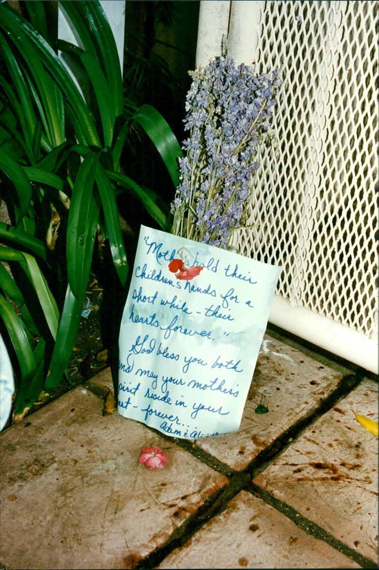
Prompt: I'd like to know the width of the handwritten note card seen at column 191, row 335. In cm, please. Answer in JSON.
Response: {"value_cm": 19.4}

Prompt: Quick one: is the long strap-shaped leaf seen at column 82, row 225 under 9cm wide? Answer in JSON.
Response: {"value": true}

Prompt: I'd like the distance from the camera to the long strap-shaped leaf seen at column 82, row 225. In cm, please. Answer in JSON.
Response: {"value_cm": 98.8}

